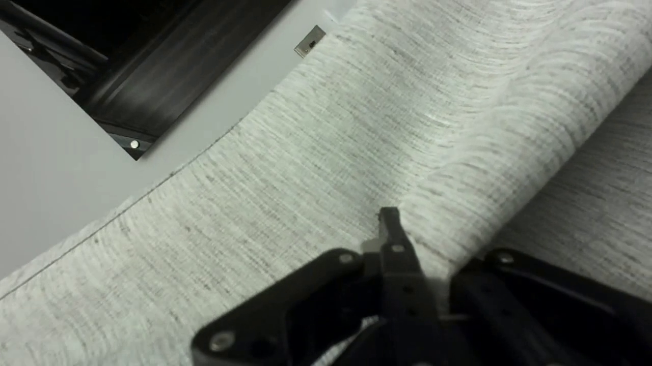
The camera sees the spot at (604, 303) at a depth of 0.098 metres.
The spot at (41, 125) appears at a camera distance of 1.074 metres.
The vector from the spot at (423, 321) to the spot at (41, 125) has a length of 1.316 metres.
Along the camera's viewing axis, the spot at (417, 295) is 0.096 metres out.
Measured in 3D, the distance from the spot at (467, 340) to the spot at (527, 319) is 0.014 metres.
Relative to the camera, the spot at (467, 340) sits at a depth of 0.090 metres.
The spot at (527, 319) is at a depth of 0.086 metres.
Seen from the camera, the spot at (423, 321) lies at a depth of 0.086 metres.
